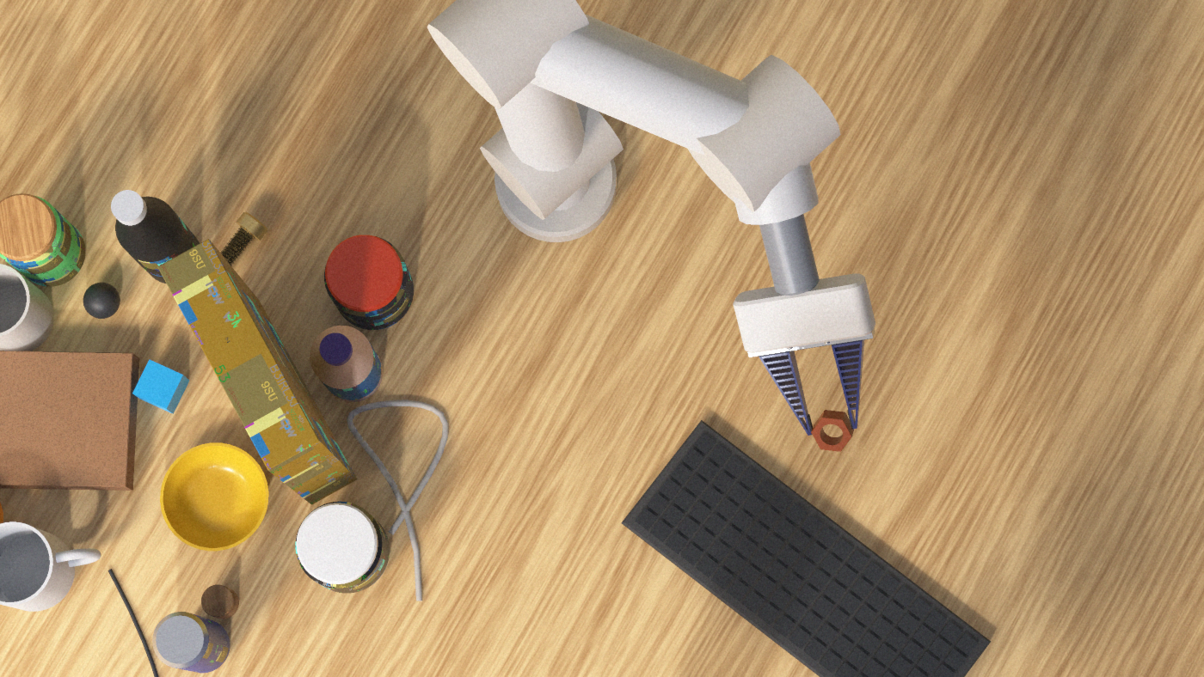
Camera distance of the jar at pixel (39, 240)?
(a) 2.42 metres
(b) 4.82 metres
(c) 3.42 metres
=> a
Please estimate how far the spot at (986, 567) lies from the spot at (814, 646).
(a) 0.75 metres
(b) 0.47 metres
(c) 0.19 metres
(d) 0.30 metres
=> c
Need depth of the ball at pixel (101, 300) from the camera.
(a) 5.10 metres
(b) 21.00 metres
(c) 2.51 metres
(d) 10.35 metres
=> c
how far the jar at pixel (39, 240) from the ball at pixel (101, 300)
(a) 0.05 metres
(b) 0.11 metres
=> b
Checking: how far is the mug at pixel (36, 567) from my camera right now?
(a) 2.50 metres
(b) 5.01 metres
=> a
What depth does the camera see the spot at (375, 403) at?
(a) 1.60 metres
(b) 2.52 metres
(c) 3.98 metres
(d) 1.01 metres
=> b
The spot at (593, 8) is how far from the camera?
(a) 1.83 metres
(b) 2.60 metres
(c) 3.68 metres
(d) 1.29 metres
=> b
